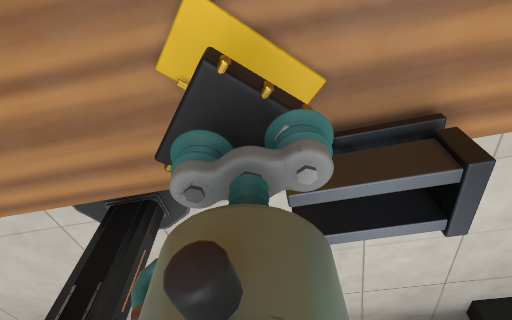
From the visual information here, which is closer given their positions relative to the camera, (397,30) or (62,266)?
(397,30)

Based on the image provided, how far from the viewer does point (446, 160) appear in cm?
19.4

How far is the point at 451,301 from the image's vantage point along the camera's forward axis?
2206 millimetres

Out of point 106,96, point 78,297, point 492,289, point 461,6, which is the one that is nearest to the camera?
point 461,6

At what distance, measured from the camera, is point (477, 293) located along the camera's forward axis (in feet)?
6.98

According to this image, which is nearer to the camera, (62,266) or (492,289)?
(62,266)

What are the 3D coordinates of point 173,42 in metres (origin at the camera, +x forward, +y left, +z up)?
(0.198, 0.060, 0.086)

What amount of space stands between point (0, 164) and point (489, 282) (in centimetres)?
281.6

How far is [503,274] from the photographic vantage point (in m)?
1.96

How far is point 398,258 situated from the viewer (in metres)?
1.84

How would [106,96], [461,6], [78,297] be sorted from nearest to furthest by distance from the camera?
1. [461,6]
2. [106,96]
3. [78,297]

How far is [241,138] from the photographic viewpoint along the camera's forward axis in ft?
0.42

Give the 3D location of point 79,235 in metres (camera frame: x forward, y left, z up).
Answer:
(1.694, 1.104, -0.472)

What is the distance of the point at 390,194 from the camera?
0.25 metres

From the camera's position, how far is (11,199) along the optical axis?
0.30m

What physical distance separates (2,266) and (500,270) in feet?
11.57

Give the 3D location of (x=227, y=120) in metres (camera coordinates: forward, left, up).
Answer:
(0.123, 0.013, 0.018)

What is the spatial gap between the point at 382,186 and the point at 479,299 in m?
2.85

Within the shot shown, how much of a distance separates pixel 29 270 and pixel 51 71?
2.41 metres

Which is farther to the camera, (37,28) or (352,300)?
(352,300)

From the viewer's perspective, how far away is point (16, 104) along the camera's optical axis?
23.2 cm

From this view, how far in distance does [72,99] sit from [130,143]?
0.06 meters

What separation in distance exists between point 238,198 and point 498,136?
161.7 centimetres
